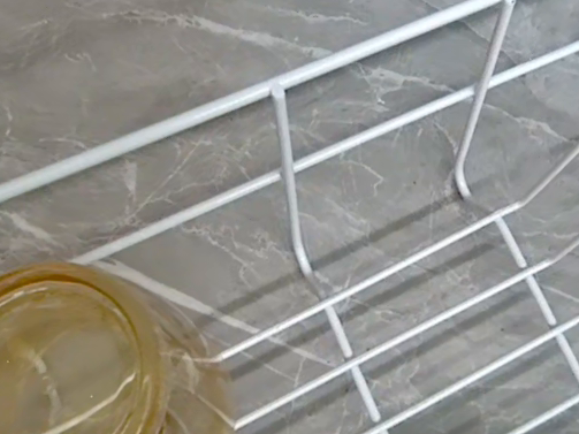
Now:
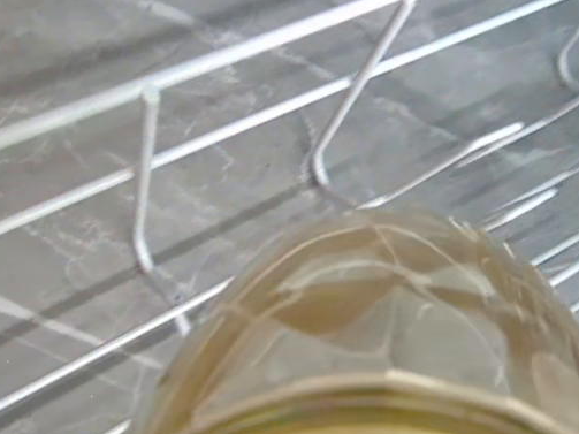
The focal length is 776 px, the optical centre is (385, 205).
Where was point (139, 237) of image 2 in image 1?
[299, 246]
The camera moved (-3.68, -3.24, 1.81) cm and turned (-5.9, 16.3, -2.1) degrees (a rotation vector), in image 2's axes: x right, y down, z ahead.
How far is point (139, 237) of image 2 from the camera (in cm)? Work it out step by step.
In image 1: (299, 246)
Lens distortion: small
With the camera's turn undone = (299, 246) rotated by (5.9, -16.3, 2.1) degrees = (61, 158)
Parallax in y = 158 - 237 = -79 px
Pixels from centre = 158 - 205 = -47 px
Depth = (focal length * move down - pixels from centre * move ahead) / parallax = (776 * (-3.24) - (-47) * 1.81) / (-79) = (-2514.24 - (-85.07)) / (-79) = -2429.17 / (-79) = 30.7 cm
